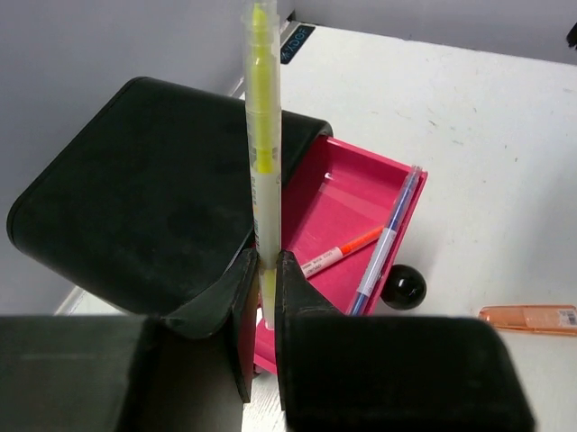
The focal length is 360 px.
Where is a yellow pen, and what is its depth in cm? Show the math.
Position in the image: (262, 135)
Endpoints: (250, 165), (281, 164)
Size in pixels = √((281 - 250)² + (165 - 164)²) = 31 px
Real size ≈ 1.0 cm
Depth = focal length · real size / size in pixels = 360 · 1.0 / 31 = 11.6 cm
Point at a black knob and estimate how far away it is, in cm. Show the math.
Position in the image: (402, 286)
Endpoints: (397, 310), (413, 268)
Size in pixels = √((413 - 397)² + (310 - 268)²) = 45 px
Real size ≈ 3.0 cm
Depth = focal length · real size / size in pixels = 360 · 3.0 / 45 = 24.0 cm
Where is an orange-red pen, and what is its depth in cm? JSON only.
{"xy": [339, 254], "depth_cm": 25.9}
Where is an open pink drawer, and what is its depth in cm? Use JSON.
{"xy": [335, 193], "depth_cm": 29.0}
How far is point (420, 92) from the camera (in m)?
0.506
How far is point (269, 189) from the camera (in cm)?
12.2
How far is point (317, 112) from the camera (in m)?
0.522
